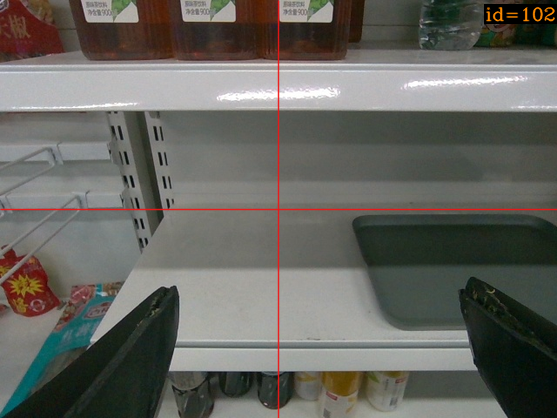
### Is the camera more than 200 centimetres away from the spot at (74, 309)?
nope

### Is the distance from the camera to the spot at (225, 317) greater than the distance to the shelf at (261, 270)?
nope

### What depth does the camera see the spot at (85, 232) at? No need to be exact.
~70 centimetres

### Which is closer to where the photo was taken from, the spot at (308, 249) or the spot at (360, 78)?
the spot at (360, 78)

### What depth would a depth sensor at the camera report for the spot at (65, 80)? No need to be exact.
~24 centimetres

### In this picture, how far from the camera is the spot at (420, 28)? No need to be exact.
~39 centimetres

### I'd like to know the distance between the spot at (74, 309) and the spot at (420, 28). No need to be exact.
~78 centimetres

